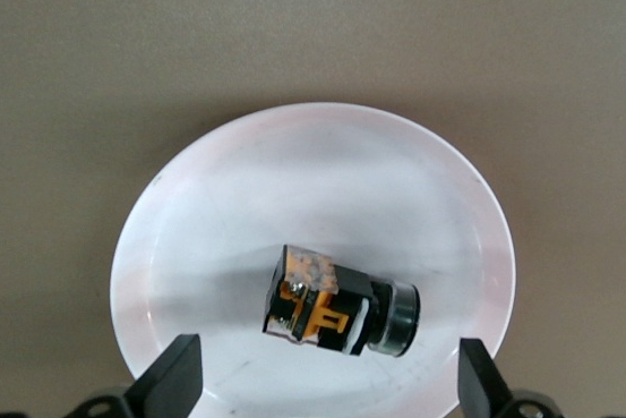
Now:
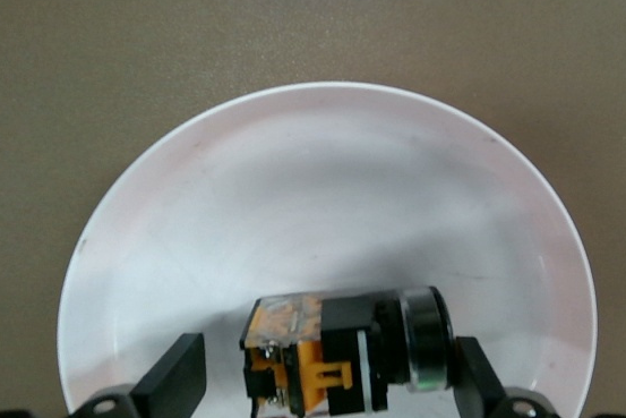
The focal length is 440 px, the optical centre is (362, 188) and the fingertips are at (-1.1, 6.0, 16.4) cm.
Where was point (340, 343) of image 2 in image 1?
[349, 301]
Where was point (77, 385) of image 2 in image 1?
[120, 285]
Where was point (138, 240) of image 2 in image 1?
[190, 183]
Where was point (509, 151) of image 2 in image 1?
[488, 194]
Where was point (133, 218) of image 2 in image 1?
[194, 166]
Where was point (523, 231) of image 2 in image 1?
[477, 249]
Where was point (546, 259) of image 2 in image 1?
[486, 273]
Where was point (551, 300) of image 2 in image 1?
[482, 299]
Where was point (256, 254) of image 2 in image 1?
[278, 214]
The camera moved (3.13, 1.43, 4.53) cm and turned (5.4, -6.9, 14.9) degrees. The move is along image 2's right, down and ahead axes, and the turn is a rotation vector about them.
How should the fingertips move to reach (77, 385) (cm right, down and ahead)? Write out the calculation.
In image 1: (120, 285)
Lens distortion: small
Without the rotation = (120, 285) rotated by (-5.4, 6.9, -14.9) degrees = (215, 374)
Parallax in x = 215 - 77 = 138 px
Pixels from centre = 215 - 362 = -147 px
Depth = (focal length × move right - pixels from centre × move ahead) / parallax = (440 × 3.13 - (-147) × 4.53) / 138 = (1377.2 - (-665.91)) / 138 = 2043.11 / 138 = 14.8 cm
Right of the camera ≈ -9.7 cm
Down from the camera ≈ 6.8 cm
Offset = (right, down, depth) - fingertips = (-9.7, 6.8, 14.8) - (-1.1, 6.0, 16.4) = (-8.6, 0.8, -1.6) cm
Would the fingertips close on that exact spot? no
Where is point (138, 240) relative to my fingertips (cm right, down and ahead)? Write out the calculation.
In image 1: (190, 183)
Lens distortion: small
Without the rotation = (190, 183) rotated by (-5.4, 6.9, -14.9) degrees = (257, 260)
Parallax in x = 257 - 138 = 119 px
Pixels from centre = 257 - 362 = -105 px
Depth = (focal length × move right - pixels from centre × move ahead) / parallax = (440 × 3.13 - (-105) × 4.53) / 119 = (1377.2 - (-475.65)) / 119 = 1852.85 / 119 = 15.6 cm
Right of the camera = (x - centre x) × depth / focal length = (138 - 362) × 15.6 / 440 = -7.9 cm
Down from the camera = (y - centre y) × depth / focal length = (240 - 188) × 15.6 / 440 = 1.8 cm
Offset = (right, down, depth) - fingertips = (-7.9, 1.8, 15.6) - (-1.1, 6.0, 16.4) = (-6.8, -4.2, -0.8) cm
Would the fingertips close on that exact spot? no
